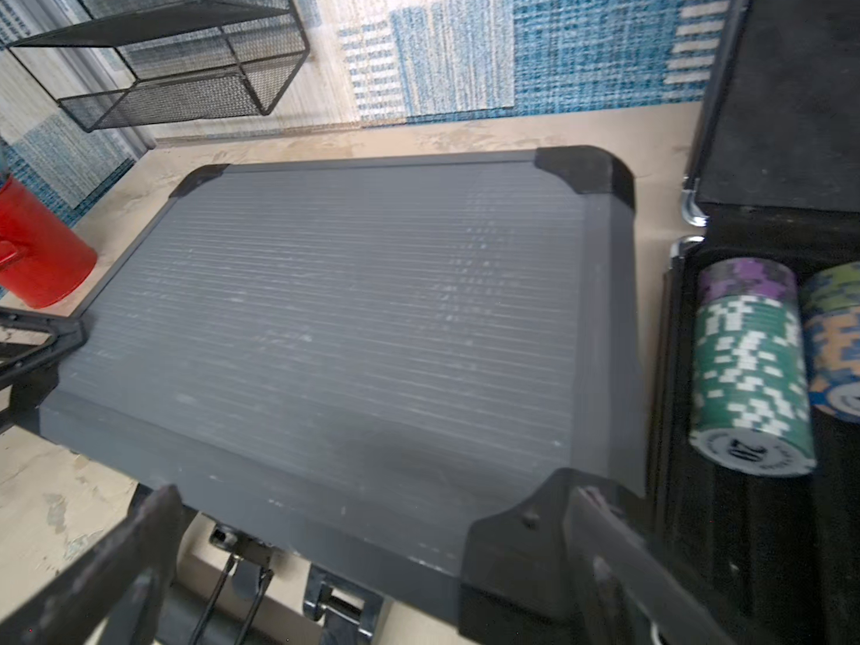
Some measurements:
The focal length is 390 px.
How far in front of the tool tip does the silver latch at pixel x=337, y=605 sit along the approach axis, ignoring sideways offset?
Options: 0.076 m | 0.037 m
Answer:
0.037 m
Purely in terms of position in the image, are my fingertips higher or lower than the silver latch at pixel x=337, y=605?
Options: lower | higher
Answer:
higher
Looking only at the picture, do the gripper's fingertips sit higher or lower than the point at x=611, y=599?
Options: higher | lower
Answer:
higher
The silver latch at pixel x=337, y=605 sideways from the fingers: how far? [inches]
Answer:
Left 0.7 in
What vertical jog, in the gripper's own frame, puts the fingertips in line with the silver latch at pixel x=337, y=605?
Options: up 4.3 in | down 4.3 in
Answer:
down 4.3 in
